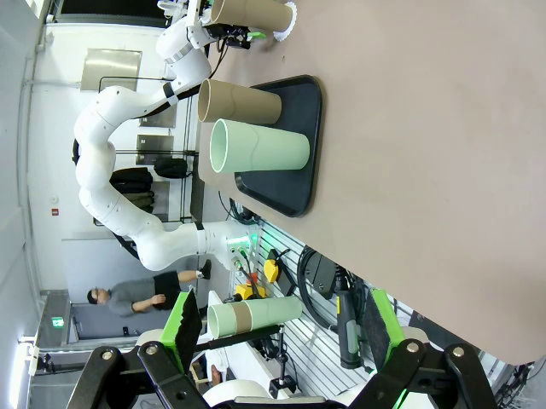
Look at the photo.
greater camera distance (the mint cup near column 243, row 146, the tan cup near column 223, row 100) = tan cup
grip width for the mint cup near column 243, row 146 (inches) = 2.8
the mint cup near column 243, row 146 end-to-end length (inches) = 6.8
